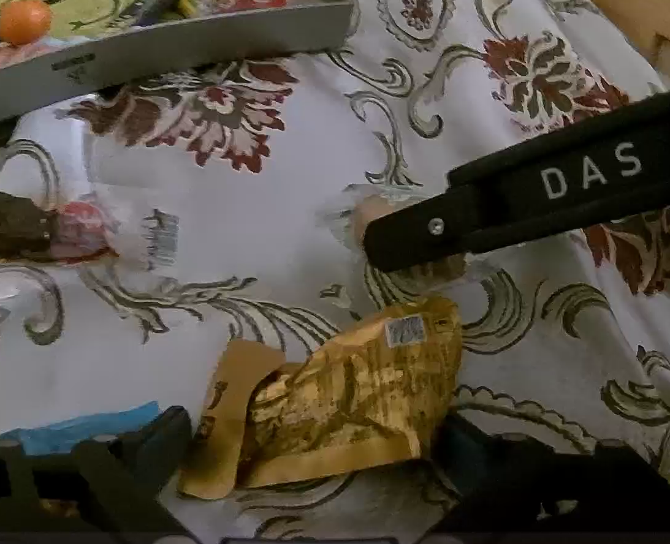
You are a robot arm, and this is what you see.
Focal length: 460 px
From this vantage point, how far off is the spot at (67, 60) (inches)? No need to be exact.
=> The depth of the spot at (67, 60) is 7 inches.
What's the distance from my viewpoint to the spot at (149, 15) (inches)? No need to be exact.
=> The camera is separated from the spot at (149, 15) by 10 inches.
is the camera less than 3 inches away from the spot at (521, 327)
=> No.
What distance is there between the spot at (521, 327) and the spot at (43, 193) (inches)? No need to be exact.
=> The Euclidean distance from the spot at (521, 327) to the spot at (43, 193) measures 9 inches.
